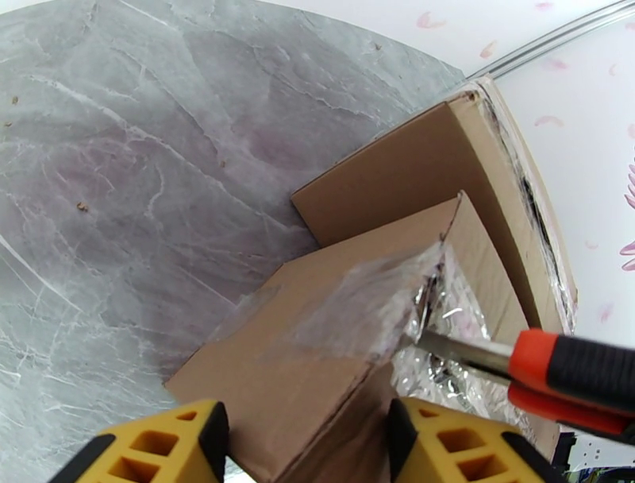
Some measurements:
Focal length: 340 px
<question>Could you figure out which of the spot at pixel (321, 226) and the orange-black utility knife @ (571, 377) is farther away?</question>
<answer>the spot at pixel (321, 226)</answer>
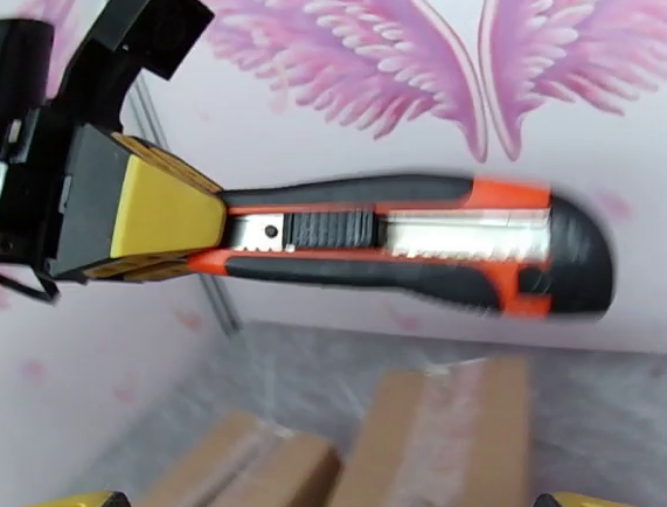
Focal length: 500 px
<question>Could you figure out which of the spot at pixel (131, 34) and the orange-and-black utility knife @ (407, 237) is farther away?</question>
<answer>the spot at pixel (131, 34)</answer>
